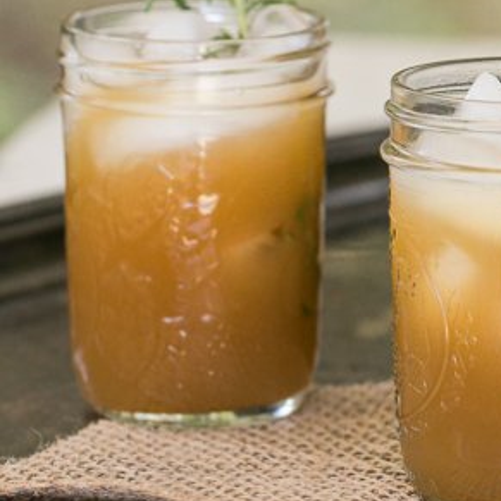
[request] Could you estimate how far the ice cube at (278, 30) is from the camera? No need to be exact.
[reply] about 0.86 m
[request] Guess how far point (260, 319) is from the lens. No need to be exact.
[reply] about 0.84 m
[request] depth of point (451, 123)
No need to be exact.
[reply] about 0.77 m
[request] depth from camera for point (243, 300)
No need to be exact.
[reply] about 0.84 m
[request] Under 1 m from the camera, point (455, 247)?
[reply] yes
